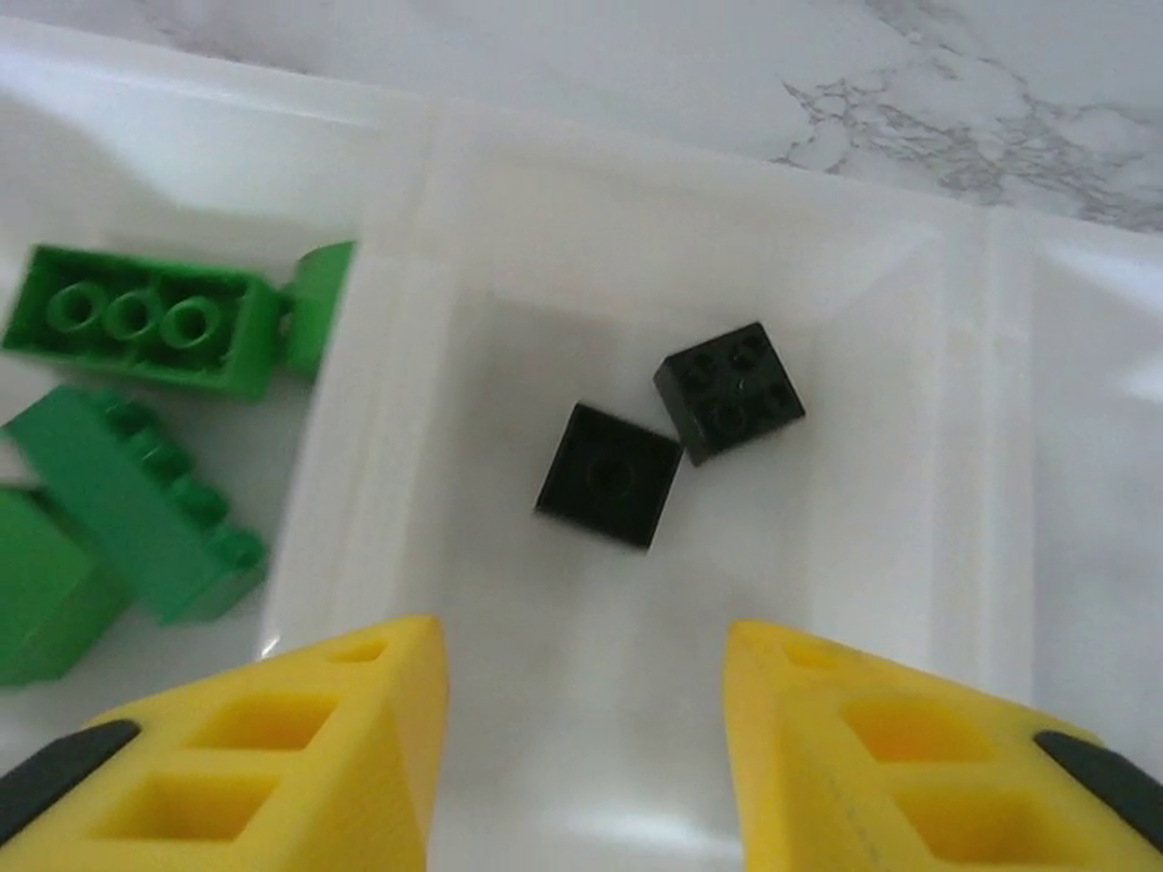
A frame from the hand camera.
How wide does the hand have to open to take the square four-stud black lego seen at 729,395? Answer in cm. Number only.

3.5

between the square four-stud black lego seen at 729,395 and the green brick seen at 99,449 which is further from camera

square four-stud black lego

